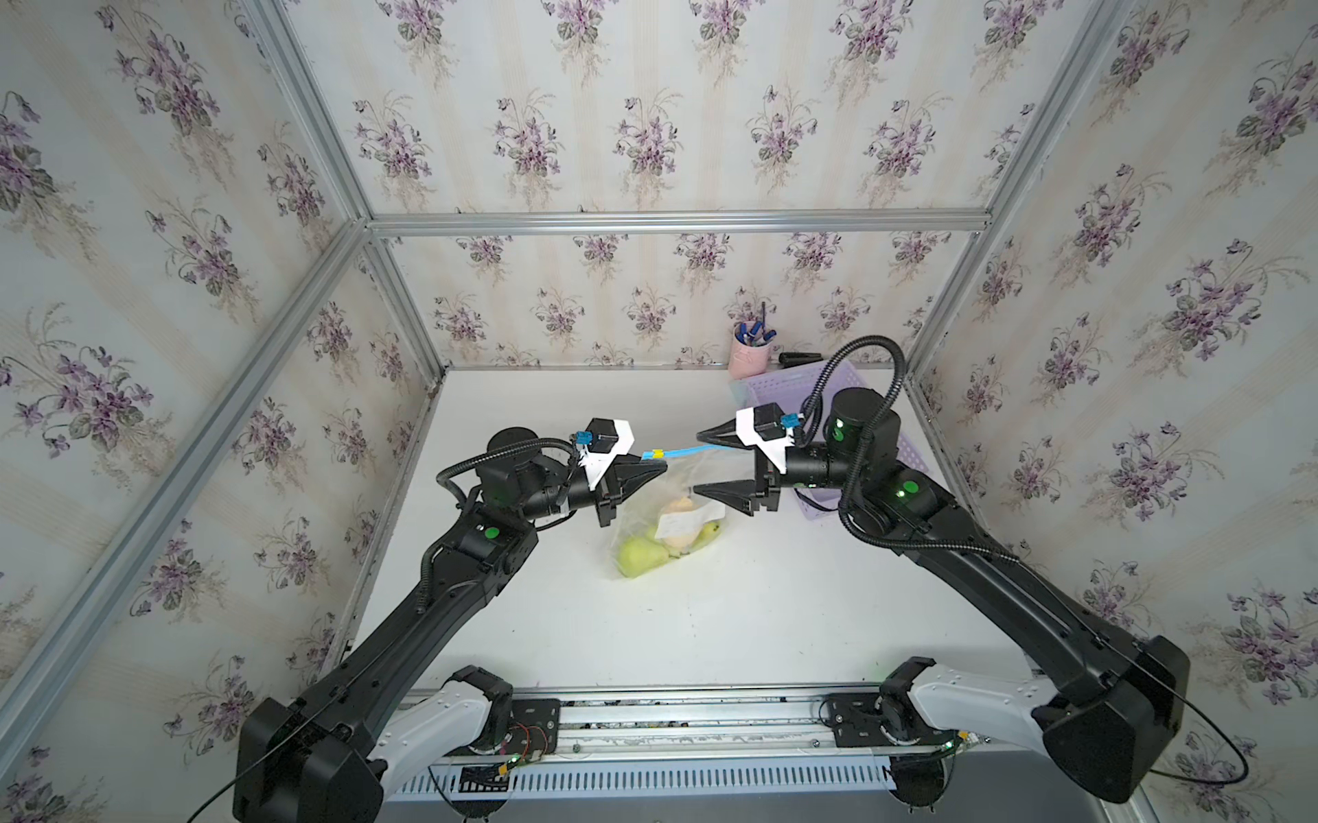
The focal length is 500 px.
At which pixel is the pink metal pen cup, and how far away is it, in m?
(744, 360), 1.150 m
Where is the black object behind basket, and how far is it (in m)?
(787, 359), 1.244 m
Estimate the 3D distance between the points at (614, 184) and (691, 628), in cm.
80.9
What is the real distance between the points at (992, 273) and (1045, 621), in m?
0.802
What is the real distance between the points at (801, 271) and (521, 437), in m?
0.777
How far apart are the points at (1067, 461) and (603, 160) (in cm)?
95.4
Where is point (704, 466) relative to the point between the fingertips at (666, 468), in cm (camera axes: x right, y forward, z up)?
5.4, 3.9, -0.1
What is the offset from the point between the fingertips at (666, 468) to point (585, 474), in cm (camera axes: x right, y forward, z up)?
-9.8, -4.9, -0.2
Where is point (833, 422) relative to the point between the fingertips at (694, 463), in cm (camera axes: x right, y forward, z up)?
14.4, -8.2, 5.3
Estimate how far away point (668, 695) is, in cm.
78.2
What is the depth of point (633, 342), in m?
1.215
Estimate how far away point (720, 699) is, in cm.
78.4
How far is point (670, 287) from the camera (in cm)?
111.3
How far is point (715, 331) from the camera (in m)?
1.187
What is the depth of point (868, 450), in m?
0.512
